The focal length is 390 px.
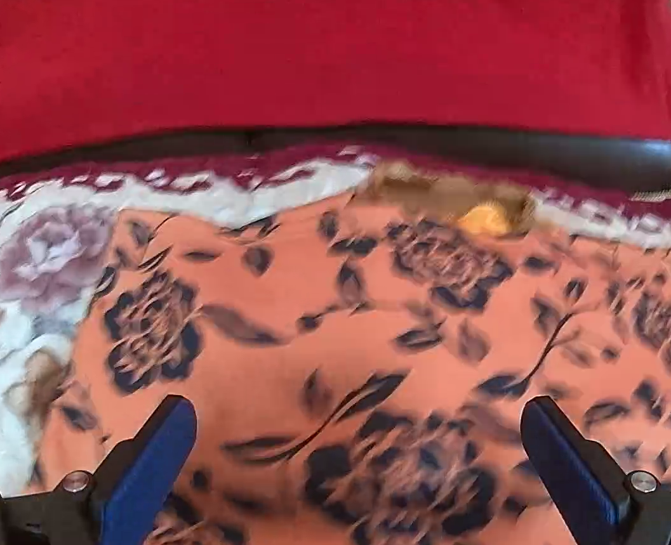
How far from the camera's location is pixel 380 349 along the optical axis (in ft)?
0.591

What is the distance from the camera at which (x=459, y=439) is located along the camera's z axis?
150 mm

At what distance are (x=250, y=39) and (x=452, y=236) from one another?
323mm

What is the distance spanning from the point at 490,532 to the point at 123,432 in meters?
0.175

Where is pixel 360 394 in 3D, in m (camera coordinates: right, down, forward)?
(0.011, 0.054, 0.167)

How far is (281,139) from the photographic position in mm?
417

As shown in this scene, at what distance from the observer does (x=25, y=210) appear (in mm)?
290

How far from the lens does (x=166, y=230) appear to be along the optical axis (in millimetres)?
242

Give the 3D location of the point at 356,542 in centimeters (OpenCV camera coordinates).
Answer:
(0.7, 10.4, 12.5)

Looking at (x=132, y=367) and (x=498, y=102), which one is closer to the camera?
(x=132, y=367)

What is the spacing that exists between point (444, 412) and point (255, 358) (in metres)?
0.092

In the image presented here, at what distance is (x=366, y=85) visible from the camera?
0.392 metres

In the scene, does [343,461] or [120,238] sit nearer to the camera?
[343,461]

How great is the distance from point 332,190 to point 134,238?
15.7 cm

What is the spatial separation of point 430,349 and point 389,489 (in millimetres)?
69

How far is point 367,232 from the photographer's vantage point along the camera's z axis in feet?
0.768

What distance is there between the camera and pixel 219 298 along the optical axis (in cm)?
20.8

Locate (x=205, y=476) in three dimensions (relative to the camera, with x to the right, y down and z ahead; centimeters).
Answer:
(-5.8, 8.9, 14.9)

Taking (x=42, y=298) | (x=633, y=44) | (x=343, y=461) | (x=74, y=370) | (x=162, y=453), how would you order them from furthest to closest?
(x=633, y=44) → (x=42, y=298) → (x=74, y=370) → (x=343, y=461) → (x=162, y=453)

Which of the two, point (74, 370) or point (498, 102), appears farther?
point (498, 102)

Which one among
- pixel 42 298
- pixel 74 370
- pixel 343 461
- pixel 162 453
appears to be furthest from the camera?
pixel 42 298

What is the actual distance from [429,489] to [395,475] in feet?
0.051

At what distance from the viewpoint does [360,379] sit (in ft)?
0.562
